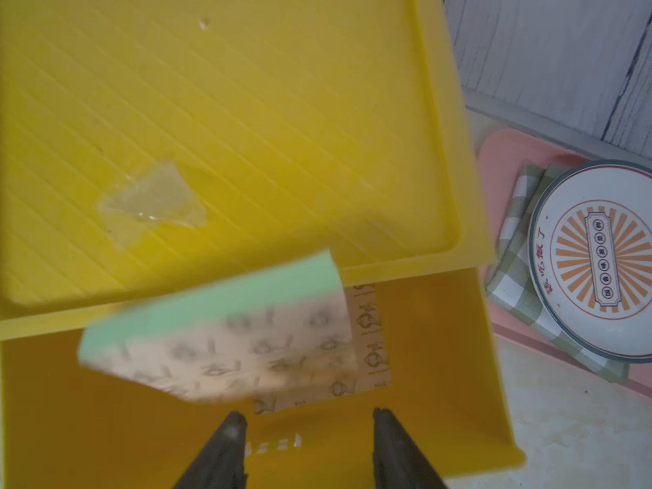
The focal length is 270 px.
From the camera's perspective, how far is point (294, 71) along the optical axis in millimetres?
111

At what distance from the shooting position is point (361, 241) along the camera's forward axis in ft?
0.328

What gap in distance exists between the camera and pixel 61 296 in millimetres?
90

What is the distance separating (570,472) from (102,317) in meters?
0.452

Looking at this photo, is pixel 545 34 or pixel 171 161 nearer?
pixel 171 161

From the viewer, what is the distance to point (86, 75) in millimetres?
104

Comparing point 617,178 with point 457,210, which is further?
point 617,178

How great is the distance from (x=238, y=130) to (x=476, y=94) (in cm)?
36.5

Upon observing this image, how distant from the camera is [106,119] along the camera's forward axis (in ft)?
0.333

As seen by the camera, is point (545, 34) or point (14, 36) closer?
point (14, 36)

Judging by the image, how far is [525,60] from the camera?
1.051ft

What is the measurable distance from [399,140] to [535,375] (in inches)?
13.38

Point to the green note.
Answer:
(216, 322)

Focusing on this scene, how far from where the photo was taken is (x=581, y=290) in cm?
31.2

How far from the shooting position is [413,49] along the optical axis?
115mm

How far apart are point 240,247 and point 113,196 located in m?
0.050

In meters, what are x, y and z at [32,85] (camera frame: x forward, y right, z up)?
(0.101, -0.112, 0.057)

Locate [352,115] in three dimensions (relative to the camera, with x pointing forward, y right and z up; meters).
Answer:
(0.109, 0.010, 0.046)
